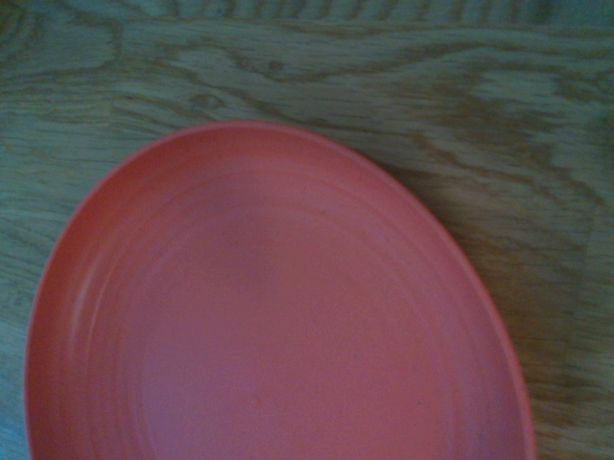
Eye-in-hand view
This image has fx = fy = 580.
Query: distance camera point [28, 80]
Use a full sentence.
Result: The estimated depth of point [28, 80] from the camera is 28.3 cm.
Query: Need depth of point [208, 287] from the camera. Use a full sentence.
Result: Looking through the camera, point [208, 287] is about 22.4 cm away.
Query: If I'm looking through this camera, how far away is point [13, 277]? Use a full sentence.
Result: Relative to the camera, point [13, 277] sits at a depth of 28.2 cm.
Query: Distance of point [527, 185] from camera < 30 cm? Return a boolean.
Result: true
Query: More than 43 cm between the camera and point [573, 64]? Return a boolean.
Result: false
